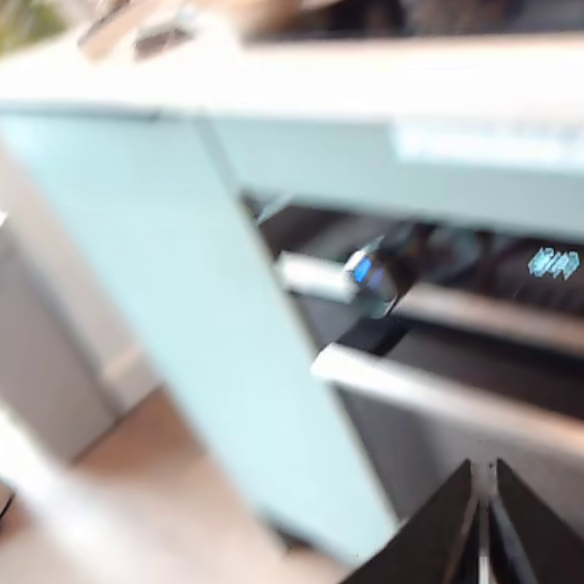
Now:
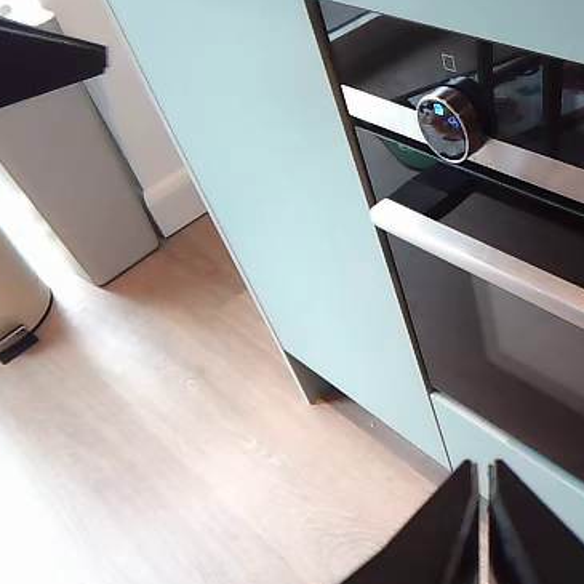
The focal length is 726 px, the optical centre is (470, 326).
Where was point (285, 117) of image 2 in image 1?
[231, 288]
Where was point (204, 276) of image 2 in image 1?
[167, 441]
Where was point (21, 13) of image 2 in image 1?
out of view
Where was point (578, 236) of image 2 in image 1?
[501, 359]
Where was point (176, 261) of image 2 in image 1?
[139, 430]
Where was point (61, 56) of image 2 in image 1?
moved
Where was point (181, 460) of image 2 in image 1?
out of view
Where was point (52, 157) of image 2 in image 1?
[10, 347]
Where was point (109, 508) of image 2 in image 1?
out of view
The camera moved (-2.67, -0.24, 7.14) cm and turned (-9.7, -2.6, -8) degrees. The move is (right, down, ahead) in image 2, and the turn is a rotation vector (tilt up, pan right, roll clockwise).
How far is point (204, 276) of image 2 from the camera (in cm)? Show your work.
Same point in image 1: (167, 441)
Lens distortion: small
Without the rotation = (167, 441) rotated by (9.7, 2.6, 8) degrees = (203, 277)
Shift in x = 203 - 204 = -1 px, too small to triangulate
Depth ≈ 194.7 cm
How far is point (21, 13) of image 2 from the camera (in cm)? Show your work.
Same point in image 1: out of view, so can't triangulate
Depth ≈ 141.9 cm
